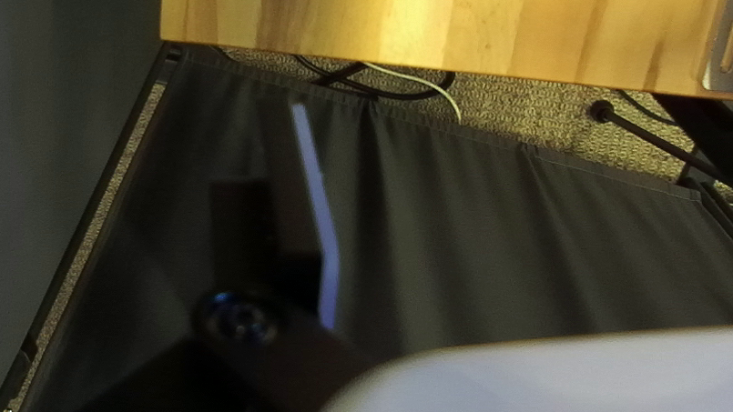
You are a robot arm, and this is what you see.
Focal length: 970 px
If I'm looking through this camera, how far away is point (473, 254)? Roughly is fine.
About 102 centimeters.
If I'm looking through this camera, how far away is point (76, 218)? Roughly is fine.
About 79 centimeters.
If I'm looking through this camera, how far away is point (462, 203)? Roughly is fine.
About 111 centimeters.
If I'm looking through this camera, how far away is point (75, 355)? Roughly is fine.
About 69 centimeters.
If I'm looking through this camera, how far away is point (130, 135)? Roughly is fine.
About 93 centimeters.
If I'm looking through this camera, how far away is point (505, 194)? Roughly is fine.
About 115 centimeters.
